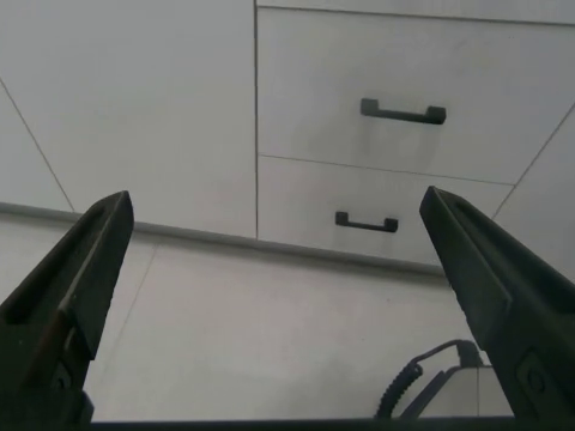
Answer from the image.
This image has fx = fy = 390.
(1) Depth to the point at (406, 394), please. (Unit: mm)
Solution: 723mm
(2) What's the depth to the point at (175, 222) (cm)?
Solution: 78.5cm
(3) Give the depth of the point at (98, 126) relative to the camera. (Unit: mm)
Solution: 610mm
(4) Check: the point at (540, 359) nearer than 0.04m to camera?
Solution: no
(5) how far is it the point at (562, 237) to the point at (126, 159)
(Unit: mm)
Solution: 739mm
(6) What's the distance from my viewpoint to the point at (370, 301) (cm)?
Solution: 84.8cm
